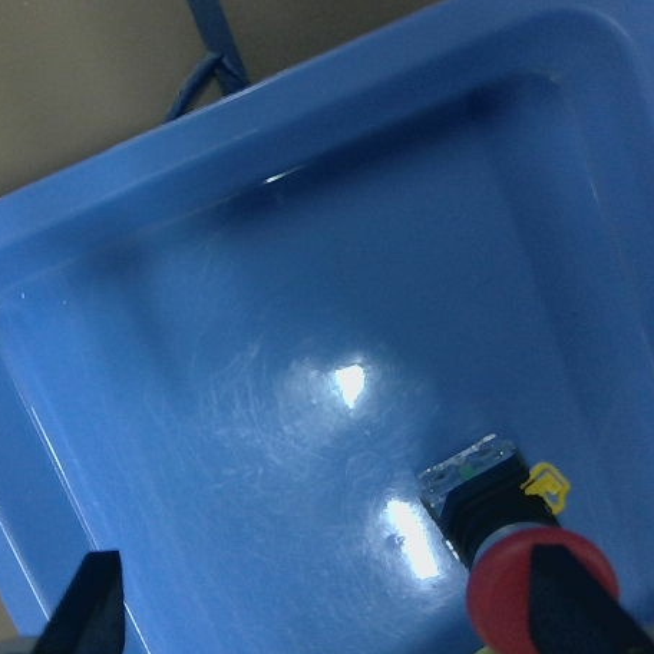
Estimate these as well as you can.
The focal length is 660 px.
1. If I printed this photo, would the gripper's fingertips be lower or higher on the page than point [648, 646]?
higher
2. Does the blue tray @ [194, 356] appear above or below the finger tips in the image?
above
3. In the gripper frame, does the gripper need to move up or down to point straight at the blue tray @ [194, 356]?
up
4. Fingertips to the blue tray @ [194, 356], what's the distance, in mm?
~99 millimeters
